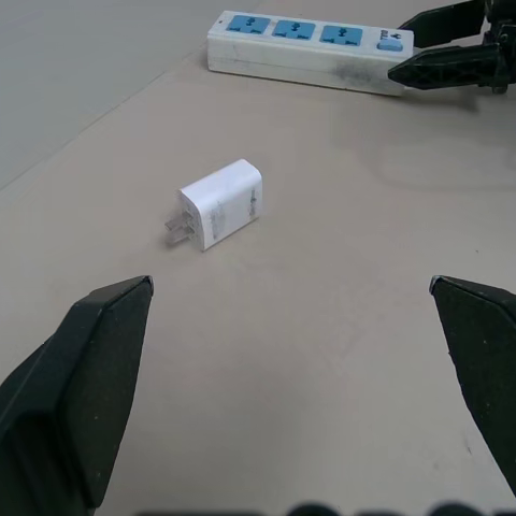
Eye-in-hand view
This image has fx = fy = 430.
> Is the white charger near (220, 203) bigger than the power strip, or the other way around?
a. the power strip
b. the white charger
a
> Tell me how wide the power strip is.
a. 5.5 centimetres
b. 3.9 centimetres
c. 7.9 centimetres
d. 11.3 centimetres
a
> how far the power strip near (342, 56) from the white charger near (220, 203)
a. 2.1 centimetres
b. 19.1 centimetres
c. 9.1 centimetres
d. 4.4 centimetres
b
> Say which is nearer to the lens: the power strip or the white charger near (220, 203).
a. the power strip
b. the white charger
b
